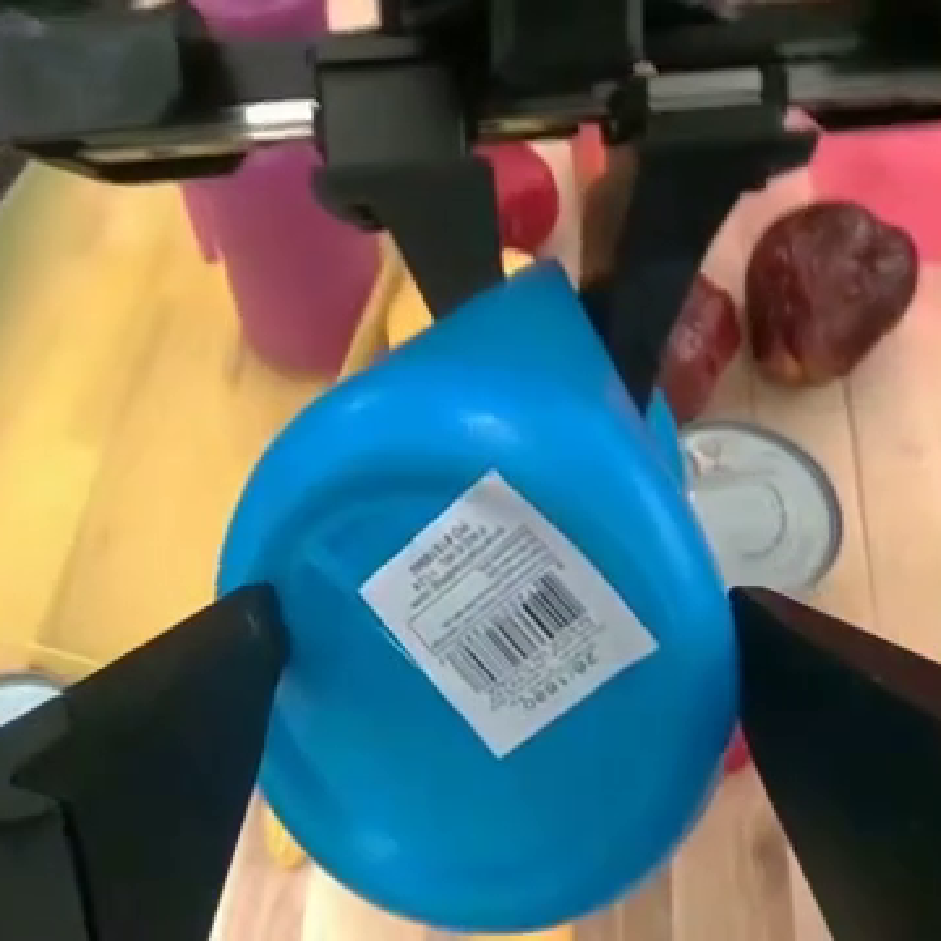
A crop window is centered on the purple bottle located at [301, 260]. To re-center it on the red fruit located at [707, 338], which way should it slide, right or left?
Answer:
right
In a horizontally flipped copy of this photo, is the purple bottle located at [301, 260] to the left or right of the red fruit located at [707, 338]?
Answer:
right
If the arm reached for the image centre instead of the yellow tray located at [9, 511], which way would it need to shift to reach the yellow tray located at [9, 511], right or left?
Answer:
left
